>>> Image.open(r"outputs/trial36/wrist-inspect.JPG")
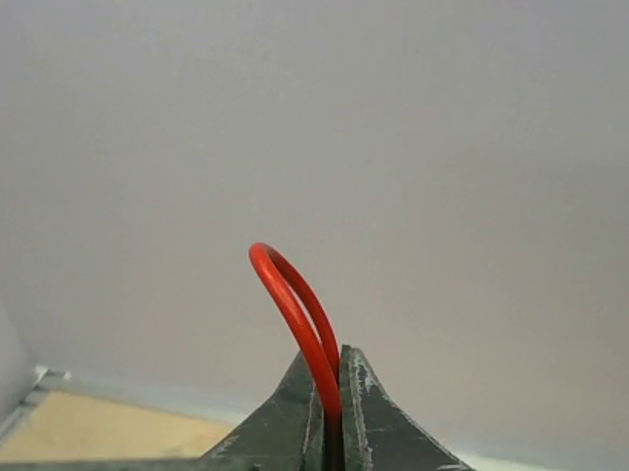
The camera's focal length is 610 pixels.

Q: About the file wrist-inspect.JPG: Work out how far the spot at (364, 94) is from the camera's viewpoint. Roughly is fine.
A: 520 mm
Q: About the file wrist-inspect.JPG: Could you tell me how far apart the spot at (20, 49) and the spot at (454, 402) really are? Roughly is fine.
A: 575 mm
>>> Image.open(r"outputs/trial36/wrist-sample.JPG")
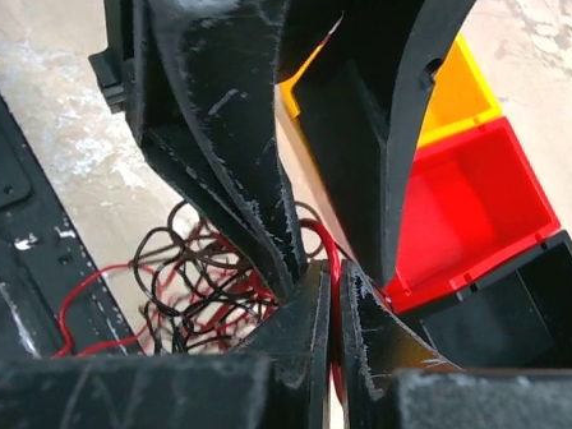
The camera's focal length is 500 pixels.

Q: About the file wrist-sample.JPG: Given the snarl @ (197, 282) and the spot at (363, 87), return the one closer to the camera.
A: the spot at (363, 87)
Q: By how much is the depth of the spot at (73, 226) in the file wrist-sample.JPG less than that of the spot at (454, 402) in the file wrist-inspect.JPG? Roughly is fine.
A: 248 mm
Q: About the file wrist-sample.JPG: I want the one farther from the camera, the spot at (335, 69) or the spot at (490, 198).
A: the spot at (490, 198)
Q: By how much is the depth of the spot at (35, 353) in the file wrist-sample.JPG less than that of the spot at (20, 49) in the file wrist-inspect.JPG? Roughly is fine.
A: 221 mm
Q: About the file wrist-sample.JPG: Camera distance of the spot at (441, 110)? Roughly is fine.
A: 521 mm
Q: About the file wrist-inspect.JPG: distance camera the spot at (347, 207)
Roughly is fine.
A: 581 mm
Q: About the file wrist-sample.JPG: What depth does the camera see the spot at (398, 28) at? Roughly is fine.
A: 112 mm
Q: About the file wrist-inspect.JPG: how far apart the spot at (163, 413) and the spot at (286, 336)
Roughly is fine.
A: 218 mm
